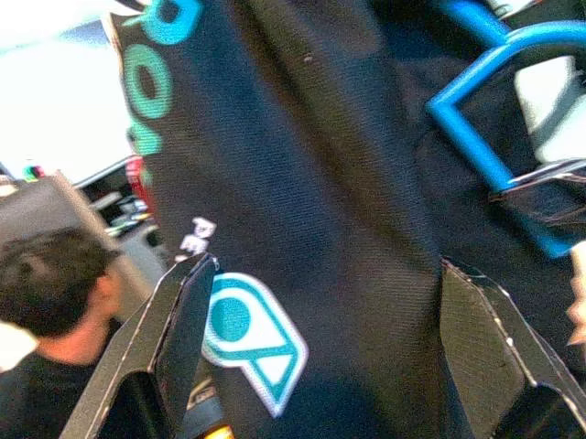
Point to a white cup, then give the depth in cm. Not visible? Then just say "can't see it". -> can't see it
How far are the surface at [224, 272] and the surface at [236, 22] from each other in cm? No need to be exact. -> I'd say 7 centimeters.
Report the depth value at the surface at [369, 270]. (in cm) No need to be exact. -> 10 centimeters or so.
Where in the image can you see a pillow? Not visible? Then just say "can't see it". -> can't see it
